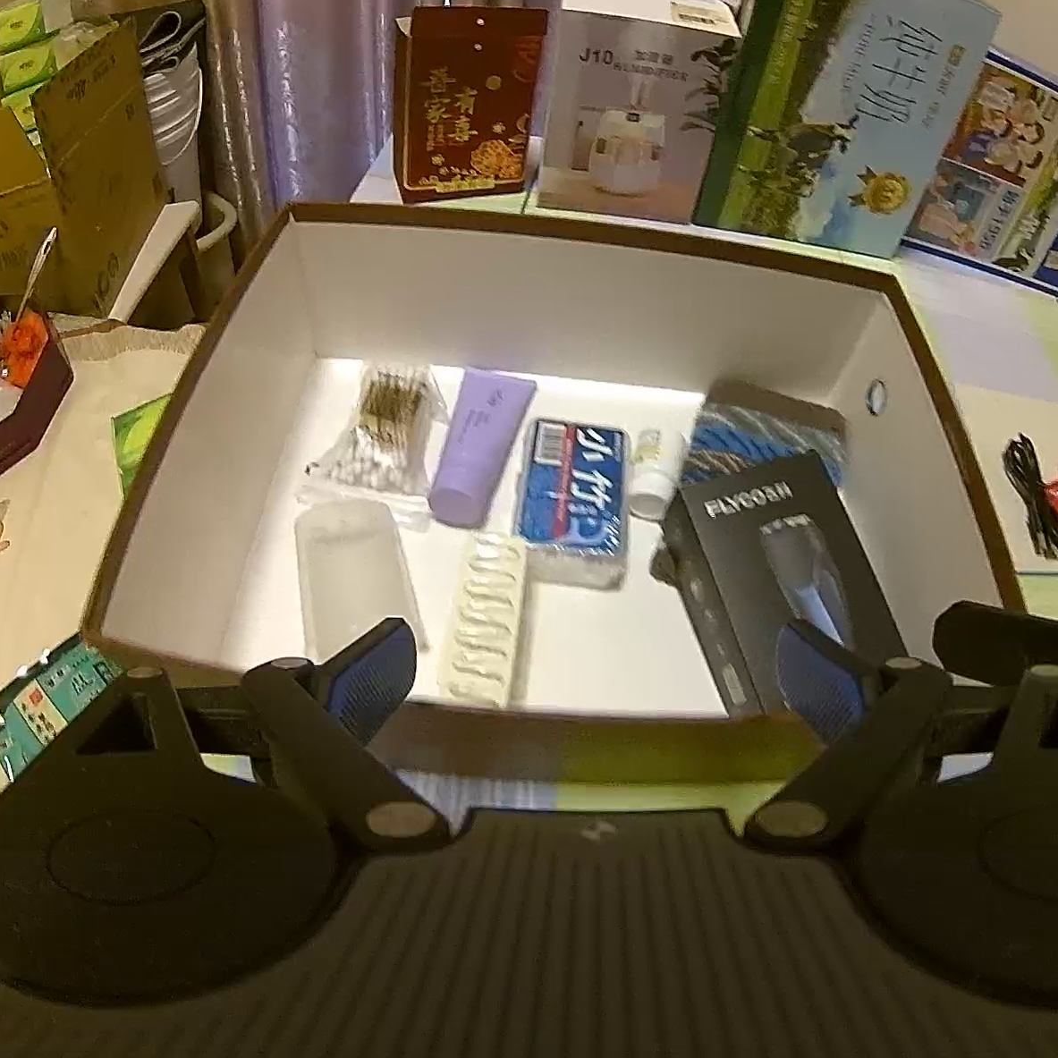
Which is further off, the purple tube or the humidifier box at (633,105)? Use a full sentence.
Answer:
Depth comparison of the purple tube and the humidifier box at (633,105): the farther is the humidifier box.
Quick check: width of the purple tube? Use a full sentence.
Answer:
The purple tube is roughly 3.5 centimetres across.
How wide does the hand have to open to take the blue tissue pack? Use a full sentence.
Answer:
The blue tissue pack measures 5.4 centimetres across.
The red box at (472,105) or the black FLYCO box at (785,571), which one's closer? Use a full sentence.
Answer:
Between the black FLYCO box at (785,571) and the red box at (472,105), the one closer to the camera is the black FLYCO box.
